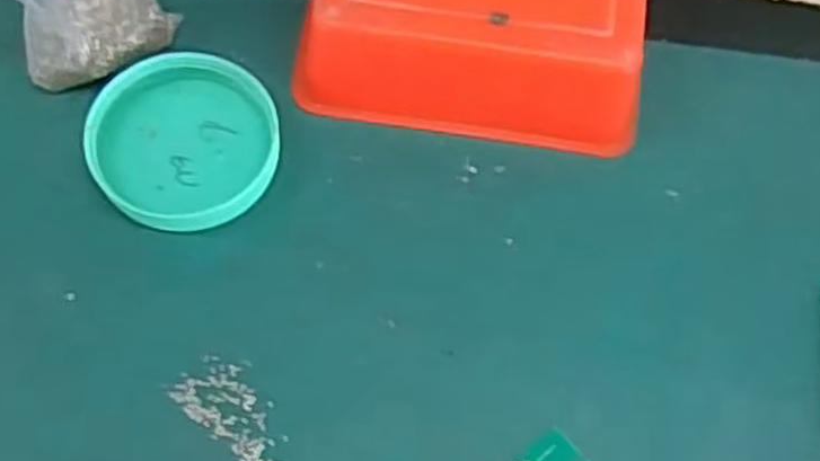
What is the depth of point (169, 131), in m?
0.306
